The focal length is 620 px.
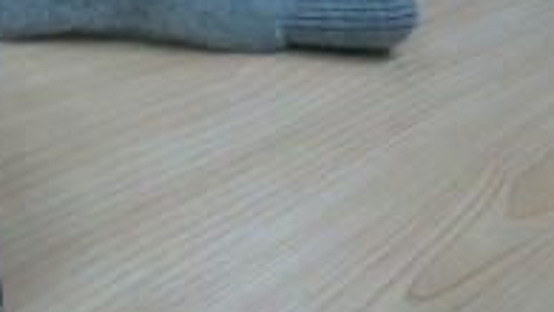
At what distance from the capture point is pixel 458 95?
0.28m

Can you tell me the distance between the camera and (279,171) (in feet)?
0.73

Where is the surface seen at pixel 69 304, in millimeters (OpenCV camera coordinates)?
(-56, 40, 163)

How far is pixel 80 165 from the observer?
0.21 m

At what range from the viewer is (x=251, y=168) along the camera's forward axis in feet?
0.73

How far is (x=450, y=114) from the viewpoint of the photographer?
267 millimetres

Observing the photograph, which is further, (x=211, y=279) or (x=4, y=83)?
(x=4, y=83)

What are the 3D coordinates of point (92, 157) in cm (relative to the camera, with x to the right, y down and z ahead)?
(-6.6, 0.1, 21.7)

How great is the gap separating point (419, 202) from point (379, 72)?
3.71 inches

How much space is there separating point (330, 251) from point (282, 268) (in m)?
0.02

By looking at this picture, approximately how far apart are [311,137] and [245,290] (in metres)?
0.08

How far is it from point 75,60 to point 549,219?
0.661 feet

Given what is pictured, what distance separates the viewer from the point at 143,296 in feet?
0.55

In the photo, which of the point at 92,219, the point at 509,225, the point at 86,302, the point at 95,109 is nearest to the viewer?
the point at 86,302

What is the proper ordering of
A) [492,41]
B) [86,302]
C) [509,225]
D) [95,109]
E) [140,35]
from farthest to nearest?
1. [492,41]
2. [140,35]
3. [95,109]
4. [509,225]
5. [86,302]

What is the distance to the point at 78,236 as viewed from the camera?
7.25 inches

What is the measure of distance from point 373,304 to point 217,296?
4.4 cm

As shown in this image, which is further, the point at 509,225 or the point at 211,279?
the point at 509,225

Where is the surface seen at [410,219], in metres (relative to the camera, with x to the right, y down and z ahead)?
(0.044, 0.021, 0.209)

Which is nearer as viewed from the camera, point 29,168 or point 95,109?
point 29,168

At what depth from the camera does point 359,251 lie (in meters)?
0.19

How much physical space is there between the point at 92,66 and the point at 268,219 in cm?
12.0

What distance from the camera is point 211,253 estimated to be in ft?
0.61
